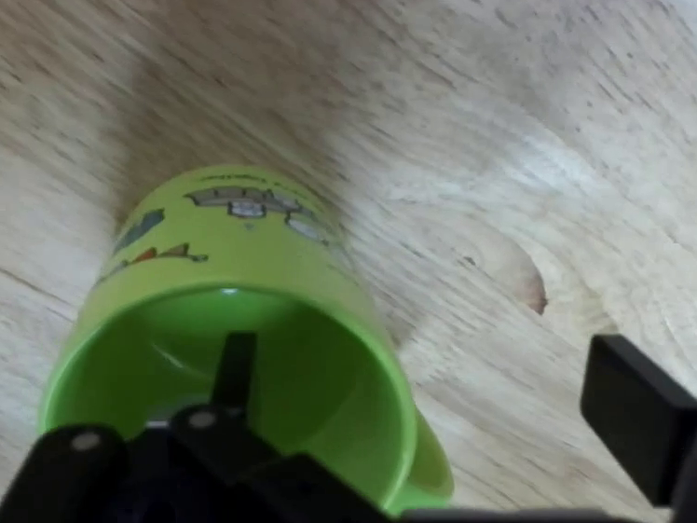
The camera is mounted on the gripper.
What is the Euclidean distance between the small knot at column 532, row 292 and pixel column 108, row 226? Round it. They're about 15 cm apart.
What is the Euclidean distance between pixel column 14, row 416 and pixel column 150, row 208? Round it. They're about 11 cm apart.
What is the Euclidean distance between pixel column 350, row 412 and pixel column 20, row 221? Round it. They're about 13 cm apart.
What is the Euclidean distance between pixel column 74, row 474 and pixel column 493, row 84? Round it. They're about 18 cm apart.
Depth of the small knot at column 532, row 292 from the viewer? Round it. About 26 cm from the camera.
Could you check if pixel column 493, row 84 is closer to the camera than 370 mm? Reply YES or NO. YES
